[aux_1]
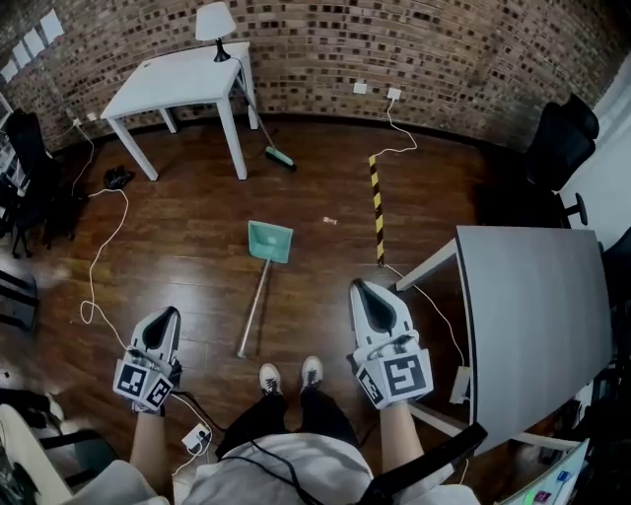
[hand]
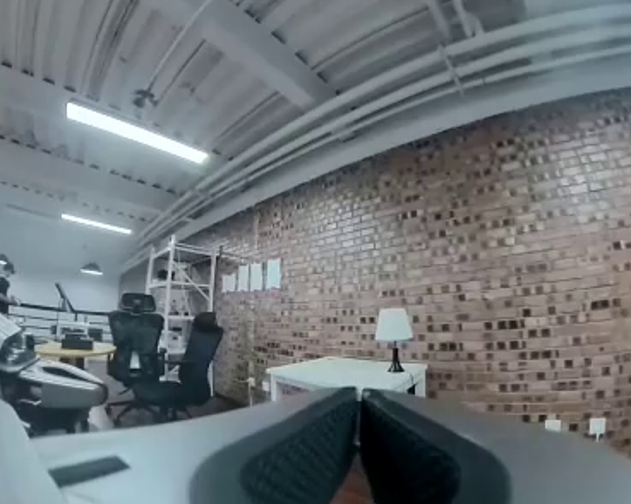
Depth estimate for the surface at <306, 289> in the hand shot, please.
That's 7.2 ft.
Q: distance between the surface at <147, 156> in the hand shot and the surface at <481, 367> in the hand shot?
The distance is about 13.1 ft.
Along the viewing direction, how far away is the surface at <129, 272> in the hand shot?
Depth: 20.1 ft.
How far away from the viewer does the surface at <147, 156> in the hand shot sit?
About 9.7 ft.
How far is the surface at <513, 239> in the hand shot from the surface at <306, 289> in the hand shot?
That's roughly 5.3 ft.
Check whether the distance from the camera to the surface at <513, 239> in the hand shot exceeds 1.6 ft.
yes
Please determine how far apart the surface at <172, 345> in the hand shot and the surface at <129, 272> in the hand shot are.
Close to 14.9 ft.
